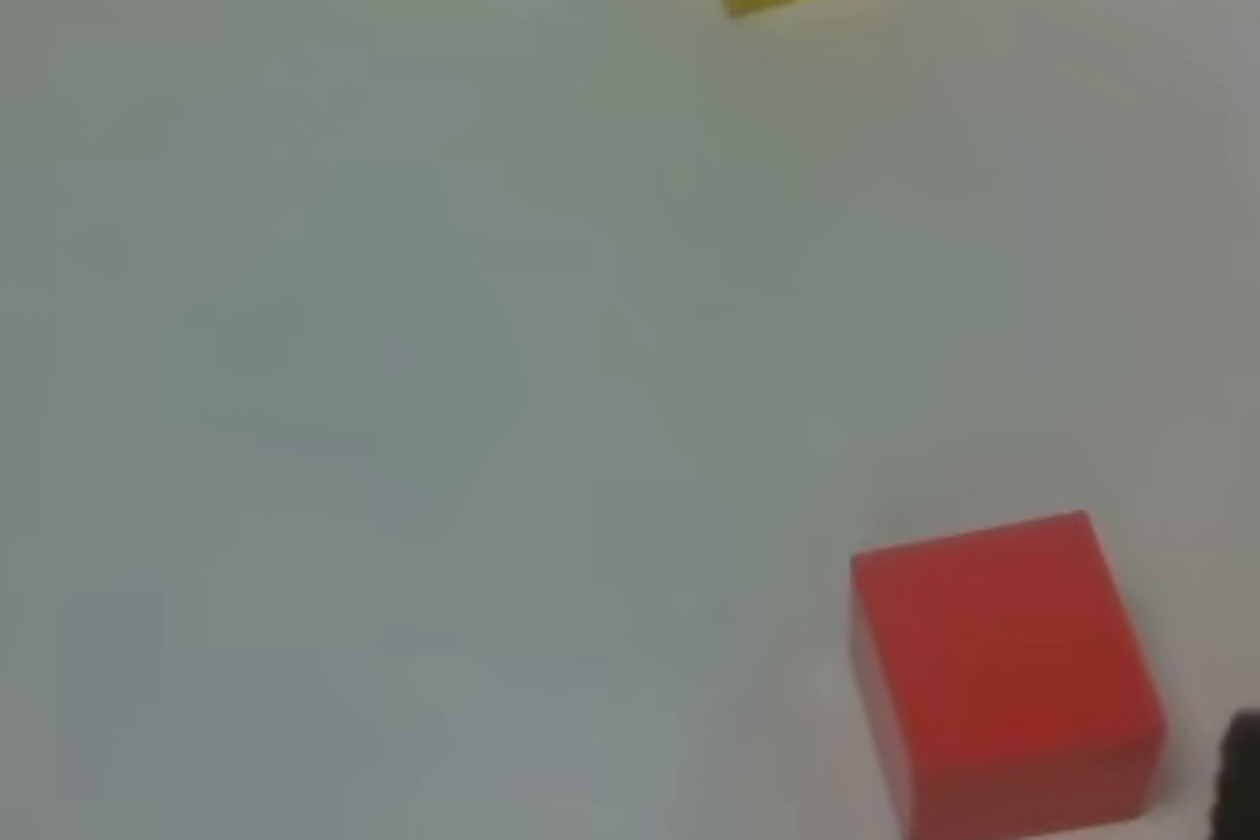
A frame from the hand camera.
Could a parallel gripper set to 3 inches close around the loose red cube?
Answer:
Yes
